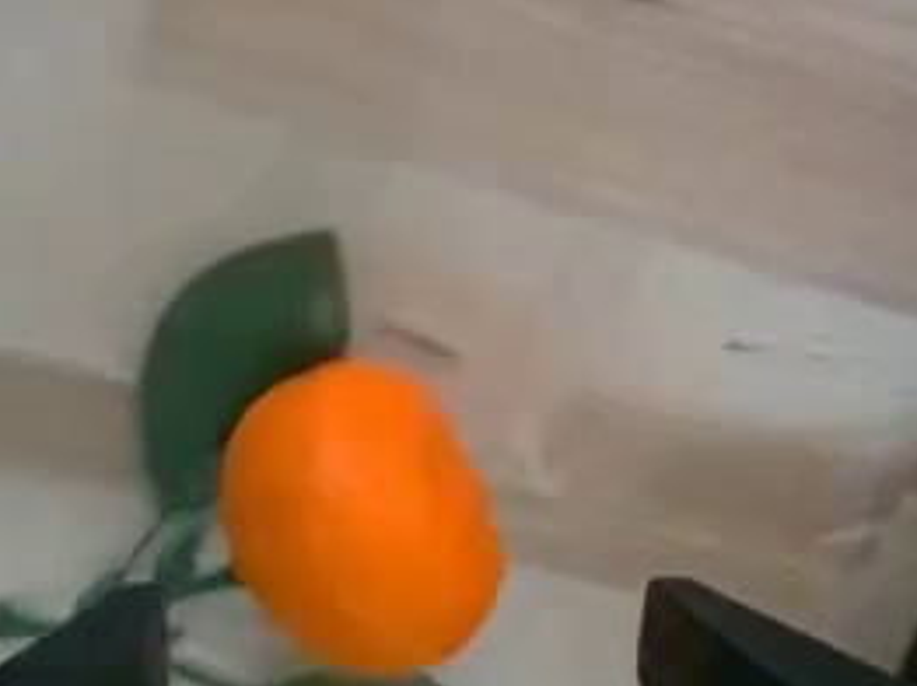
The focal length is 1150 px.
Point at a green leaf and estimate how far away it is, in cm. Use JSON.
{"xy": [253, 327], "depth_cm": 17.4}
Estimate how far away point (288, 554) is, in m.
0.151
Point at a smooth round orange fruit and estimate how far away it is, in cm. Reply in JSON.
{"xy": [355, 502], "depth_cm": 14.8}
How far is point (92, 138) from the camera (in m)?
0.167
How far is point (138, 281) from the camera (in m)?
0.174
